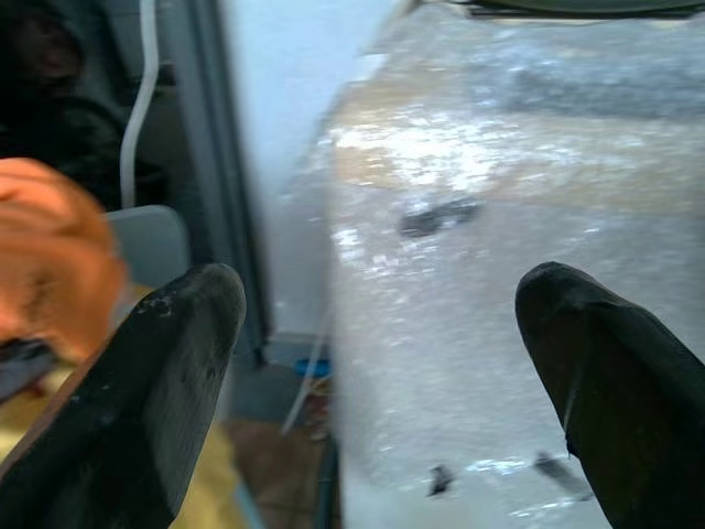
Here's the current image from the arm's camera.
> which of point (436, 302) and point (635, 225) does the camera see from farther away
point (436, 302)
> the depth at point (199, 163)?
~33.4 inches
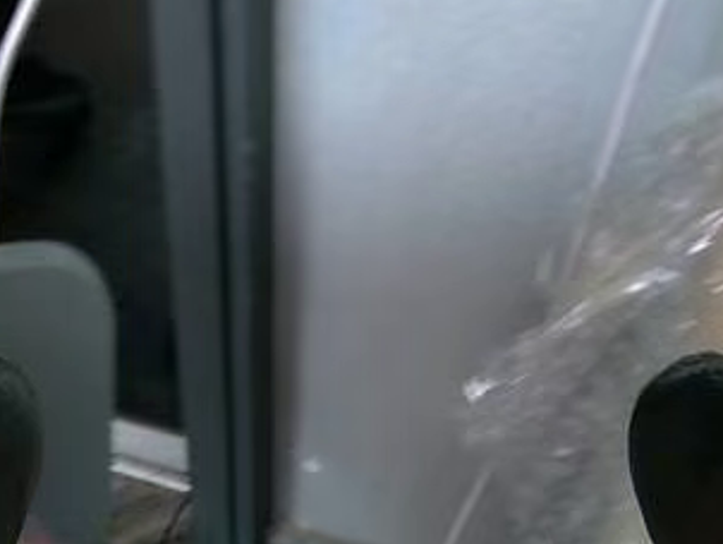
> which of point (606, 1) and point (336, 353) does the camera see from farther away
point (336, 353)
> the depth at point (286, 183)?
~31.4 inches
